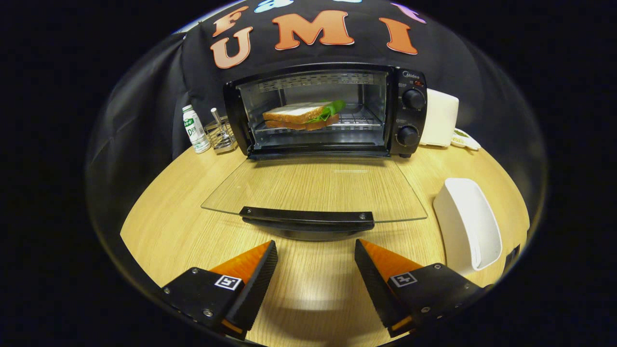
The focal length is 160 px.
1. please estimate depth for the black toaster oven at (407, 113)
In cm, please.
18.7 centimeters
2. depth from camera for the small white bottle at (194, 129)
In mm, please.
351 millimeters
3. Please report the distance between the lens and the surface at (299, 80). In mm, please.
210 millimeters
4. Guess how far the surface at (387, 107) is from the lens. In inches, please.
7.7 inches
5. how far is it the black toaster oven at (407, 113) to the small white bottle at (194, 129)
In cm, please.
52.7 centimeters
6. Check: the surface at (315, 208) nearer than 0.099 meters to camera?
nope
